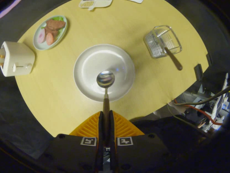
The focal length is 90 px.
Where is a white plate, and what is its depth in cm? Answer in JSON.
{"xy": [92, 58], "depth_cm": 30.9}
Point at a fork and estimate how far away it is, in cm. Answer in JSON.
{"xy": [173, 58], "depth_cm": 17.6}
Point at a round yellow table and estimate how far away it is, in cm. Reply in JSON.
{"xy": [128, 23], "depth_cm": 29.7}
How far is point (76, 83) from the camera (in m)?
0.299
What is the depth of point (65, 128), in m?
0.375
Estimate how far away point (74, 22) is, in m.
0.315
